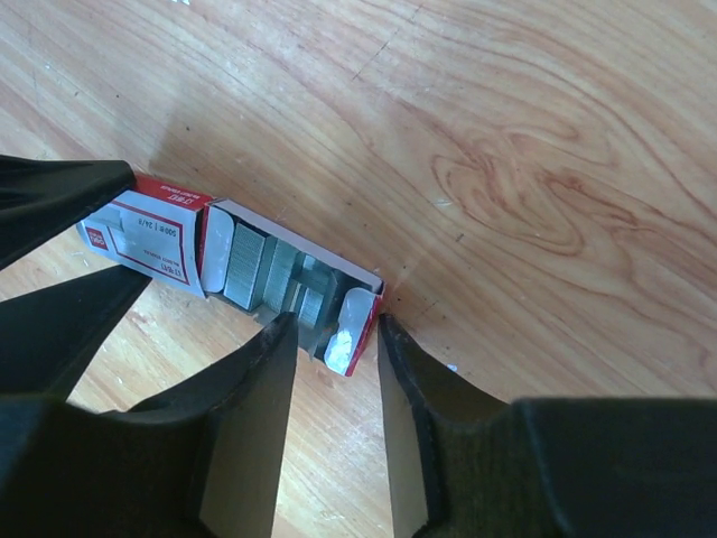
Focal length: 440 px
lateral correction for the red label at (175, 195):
Left.
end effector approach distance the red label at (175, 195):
0.044 meters.
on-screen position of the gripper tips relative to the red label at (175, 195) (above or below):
Below.
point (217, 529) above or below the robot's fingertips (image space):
Below.
